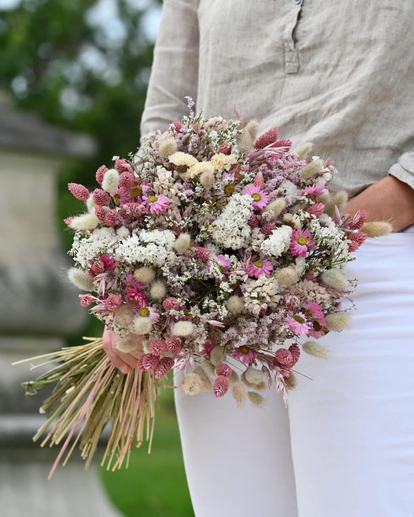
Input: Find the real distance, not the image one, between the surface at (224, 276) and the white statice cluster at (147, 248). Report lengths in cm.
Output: 7.9
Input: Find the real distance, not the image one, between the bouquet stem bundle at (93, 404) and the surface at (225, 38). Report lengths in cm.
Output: 48.9
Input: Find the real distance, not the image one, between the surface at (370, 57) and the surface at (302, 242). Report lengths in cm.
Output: 25.9
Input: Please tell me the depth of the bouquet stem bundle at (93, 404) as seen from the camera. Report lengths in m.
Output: 1.402
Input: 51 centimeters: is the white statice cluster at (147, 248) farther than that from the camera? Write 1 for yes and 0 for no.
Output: 1
